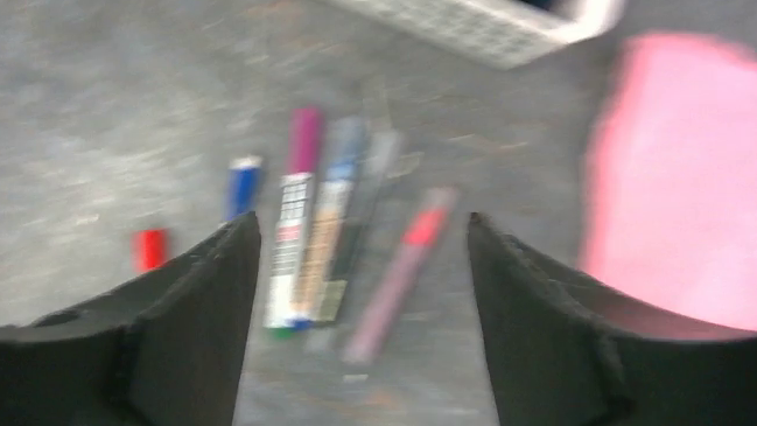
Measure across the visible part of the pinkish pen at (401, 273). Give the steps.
True span ~ 12.3 cm
Opposite edges: (355, 363), (446, 188)
Span in the image = sqrt((446 - 355)**2 + (363 - 188)**2) = 197 px
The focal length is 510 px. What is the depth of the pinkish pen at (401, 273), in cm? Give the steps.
Distance = focal length * true span / span in the image = 510 * 12.3 / 197 = 31.8 cm
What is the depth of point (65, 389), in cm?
5.5
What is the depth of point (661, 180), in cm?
30.8
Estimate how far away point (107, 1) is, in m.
0.322
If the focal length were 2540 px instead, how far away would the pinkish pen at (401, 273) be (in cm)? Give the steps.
Distance = focal length * true span / span in the image = 2540 * 12.3 / 197 = 158.6 cm
